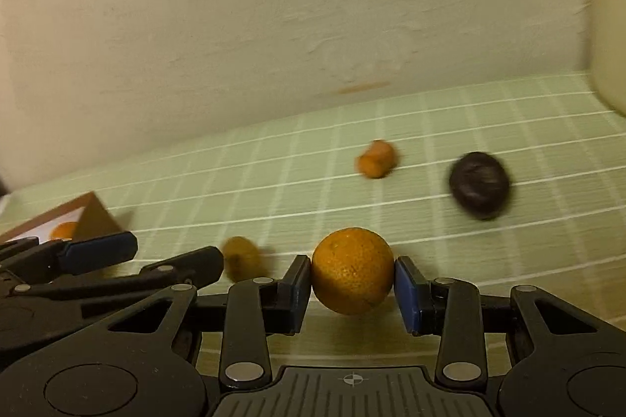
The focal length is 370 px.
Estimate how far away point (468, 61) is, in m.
0.339
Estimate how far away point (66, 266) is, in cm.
15.0
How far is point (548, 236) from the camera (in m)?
0.182
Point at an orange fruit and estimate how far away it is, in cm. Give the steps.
Location: (352, 261)
Edges: (352, 227), (352, 314)
Size in pixels = 314 - 227 = 87 px
Real size: about 3.3 cm
Distance = focal length * real size / size in pixels = 370 * 3.3 / 87 = 14.0 cm
